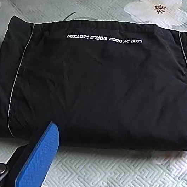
What's the depth to the black jacket at 103,84? I need it in cm. Digits only.
Answer: 44.6
Is pixel 135,136 set back farther from the camera than pixel 106,6? Answer yes or no.
Answer: no
The black jacket at 103,84 to pixel 186,165, how far? I need it in cm. Digits only.
Answer: 27.0
What distance is pixel 23,112 from the camera at? I need it in cm. Digits only.
Answer: 45.1
Could you estimate how far pixel 186,165 is from the camera? I need it in cm. Digits only.
Answer: 46.2
what is distance of pixel 147,68 to the camera
I need it in cm. Digits only.
Answer: 44.7
Estimate the camera's range to pixel 142,185. I need it in cm. Digits only.
Answer: 45.7
